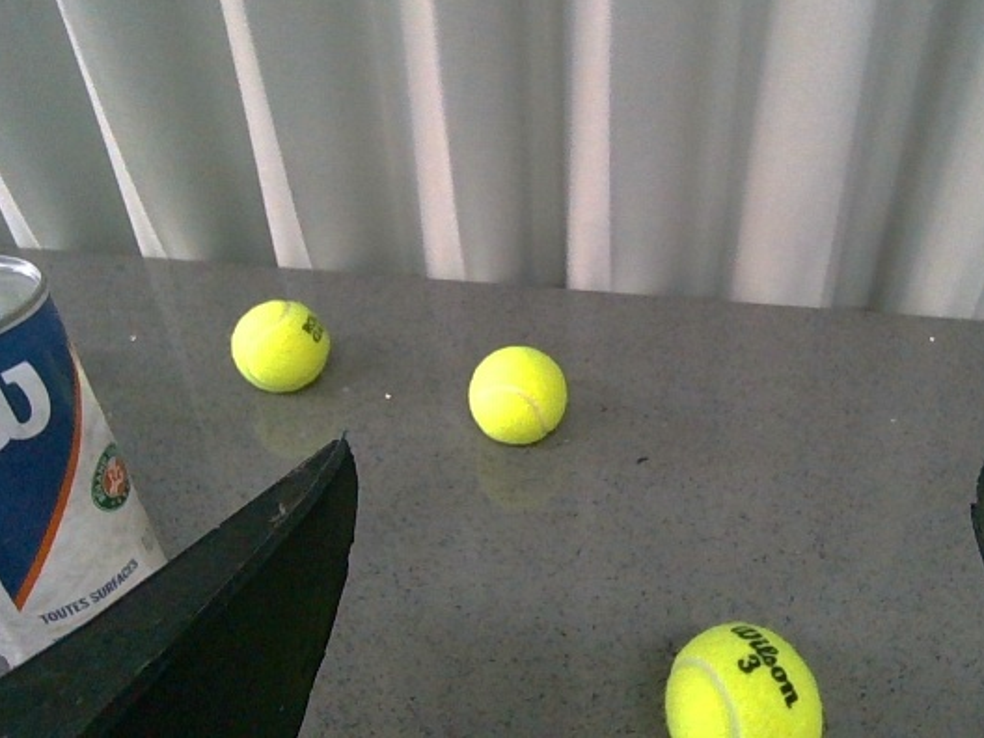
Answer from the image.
Q: Camera view: the can at (53, 479) left or right of the gripper? Use a full sentence.
A: To grasp the can at (53, 479), the jaws have to slide left.
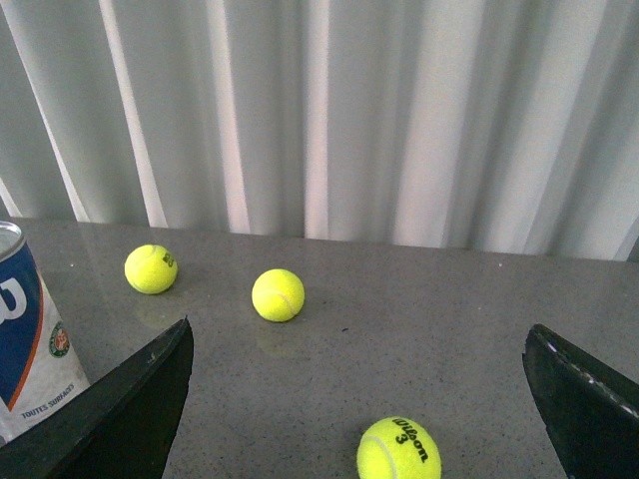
Q: Camera view: the can left or right of the gripper? Use a full sentence.
A: To grasp the can, the jaws have to slide left.
